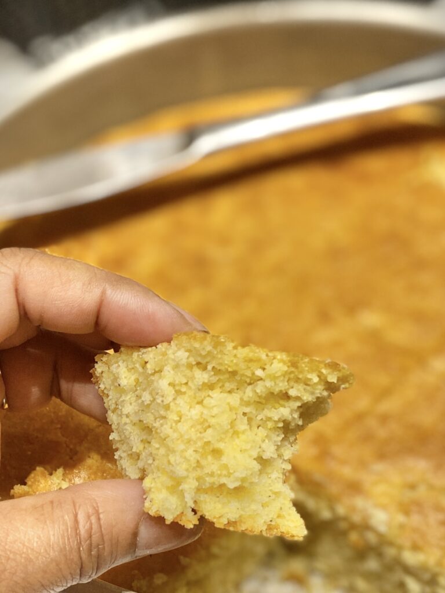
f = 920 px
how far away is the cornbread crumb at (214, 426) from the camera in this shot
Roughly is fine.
Around 22 centimetres
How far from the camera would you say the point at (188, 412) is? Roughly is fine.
Around 22 centimetres
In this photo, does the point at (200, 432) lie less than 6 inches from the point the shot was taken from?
Nope
